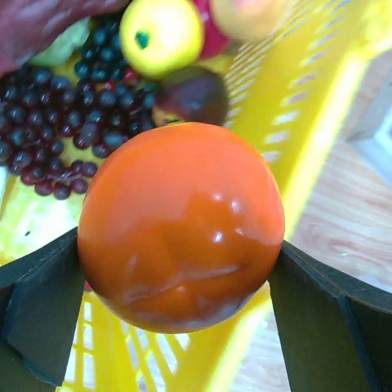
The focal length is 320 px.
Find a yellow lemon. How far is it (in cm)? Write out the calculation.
Location: (160, 35)
Edge pixels: (120, 39), (203, 39)
Size in pixels = 203 - 120 = 83 px
Physical size: about 8.0 cm
Depth = focal length * physical size / size in pixels = 320 * 8.0 / 83 = 30.8 cm
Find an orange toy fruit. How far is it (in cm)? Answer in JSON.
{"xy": [182, 226], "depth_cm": 10.0}
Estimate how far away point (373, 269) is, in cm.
48.0
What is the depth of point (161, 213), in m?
0.100
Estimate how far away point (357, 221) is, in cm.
47.3
